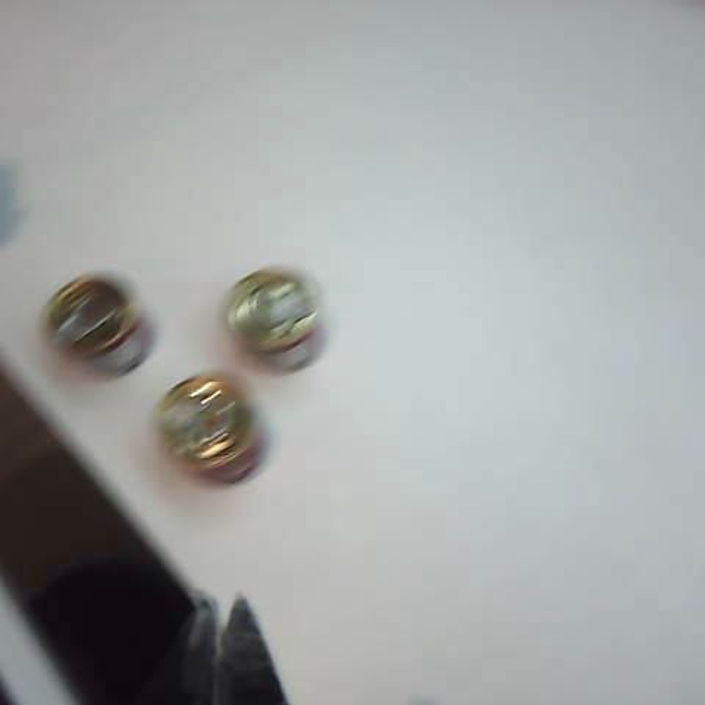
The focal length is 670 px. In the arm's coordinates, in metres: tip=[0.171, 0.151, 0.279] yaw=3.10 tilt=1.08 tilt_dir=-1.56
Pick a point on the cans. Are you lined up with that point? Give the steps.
Cans: at (94, 325)
Where the gripper would land, going straight down: (325, 703)
Error right in the picture ≈ -0.132 m
Error up in the picture ≈ 0.192 m
Picture right, in the arm's axes = (cos(yaw), sin(yaw)) = (cos(3.10), sin(3.10)) = (-0.999, 0.042)
Picture up, in the arm's axes = (-sin(yaw), cos(yaw)) = (-0.042, -0.999)
Move = error right · picture right + error up · picture up = -0.132 · (-0.999, 0.042) + 0.192 · (-0.042, -0.999) = (0.124, -0.197) m
Target = tip + move = (0.171, 0.151) + (0.124, -0.197) = (0.295, -0.046) m
Length of the move = √(0.124² + (-0.197)²) = 0.233 m
Lined up (within 0.02 m)? 0.233 ≥ 0.02, so no
